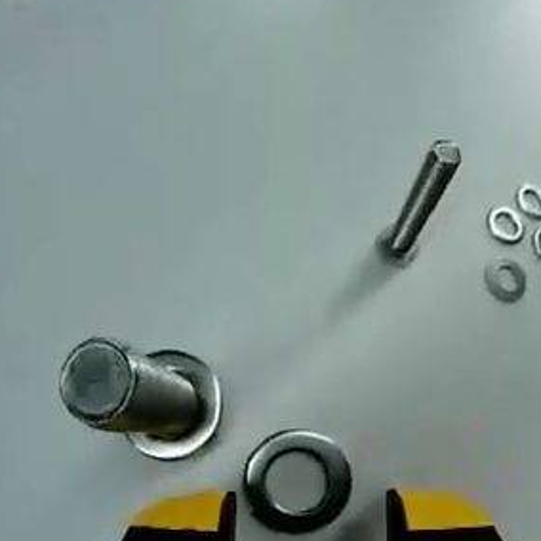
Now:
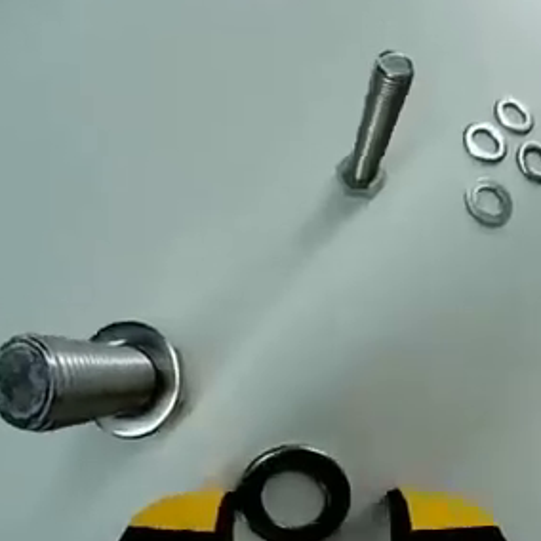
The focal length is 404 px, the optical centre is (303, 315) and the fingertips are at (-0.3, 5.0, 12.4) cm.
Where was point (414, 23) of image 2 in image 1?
[450, 107]
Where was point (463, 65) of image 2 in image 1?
[492, 150]
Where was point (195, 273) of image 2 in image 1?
[239, 317]
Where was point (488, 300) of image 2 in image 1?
[501, 365]
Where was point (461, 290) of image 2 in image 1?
[478, 355]
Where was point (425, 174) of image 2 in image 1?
[452, 249]
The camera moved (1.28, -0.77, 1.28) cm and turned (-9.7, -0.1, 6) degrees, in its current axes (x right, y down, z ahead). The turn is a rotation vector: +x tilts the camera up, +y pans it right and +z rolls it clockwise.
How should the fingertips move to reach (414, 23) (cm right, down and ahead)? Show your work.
Match in image 1: (450, 107)
Lens distortion: too large to triangulate
Depth by eye ≈ 14.9 cm
Right of the camera ≈ 5.3 cm
Down from the camera ≈ -13.8 cm
Offset = (right, down, depth) - fingertips = (5.3, -13.8, 14.9) - (-0.3, 5.0, 12.4) = (5.6, -18.8, 2.5) cm
Between the fingers? no
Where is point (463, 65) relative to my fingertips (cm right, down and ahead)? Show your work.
Match in image 1: (492, 150)
Lens distortion: too large to triangulate
Depth by eye ≈ 14.6 cm
Right of the camera ≈ 7.2 cm
Down from the camera ≈ -11.3 cm
Offset = (right, down, depth) - fingertips = (7.2, -11.3, 14.6) - (-0.3, 5.0, 12.4) = (7.5, -16.3, 2.2) cm
Between the fingers? no
